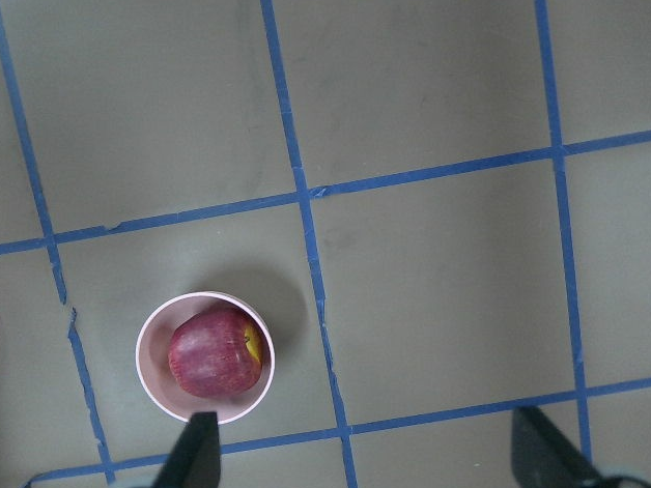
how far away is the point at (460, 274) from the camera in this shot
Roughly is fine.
454 mm

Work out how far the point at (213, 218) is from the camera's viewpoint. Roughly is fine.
451 mm

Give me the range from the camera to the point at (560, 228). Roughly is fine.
448 mm

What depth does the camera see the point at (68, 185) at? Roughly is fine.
449 mm

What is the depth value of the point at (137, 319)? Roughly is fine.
467 mm

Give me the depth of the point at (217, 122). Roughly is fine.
438 mm

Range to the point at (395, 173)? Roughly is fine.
443 mm

